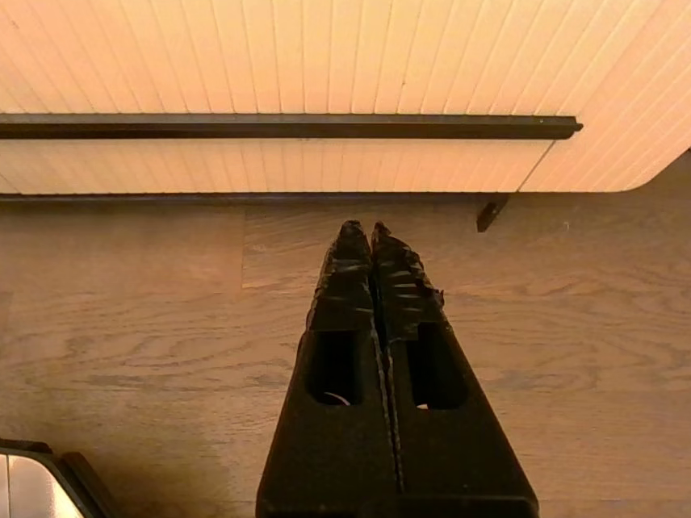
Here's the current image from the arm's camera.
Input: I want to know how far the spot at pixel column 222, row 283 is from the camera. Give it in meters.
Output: 0.713m
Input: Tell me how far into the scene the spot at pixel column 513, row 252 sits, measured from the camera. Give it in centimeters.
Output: 74.3cm
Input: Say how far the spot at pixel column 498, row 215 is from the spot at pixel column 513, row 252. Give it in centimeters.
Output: 6.0cm
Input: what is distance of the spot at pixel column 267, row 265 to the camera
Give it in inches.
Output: 28.5in
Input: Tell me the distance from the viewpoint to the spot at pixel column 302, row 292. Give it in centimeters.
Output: 70.7cm
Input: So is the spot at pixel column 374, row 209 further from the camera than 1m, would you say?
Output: Nope
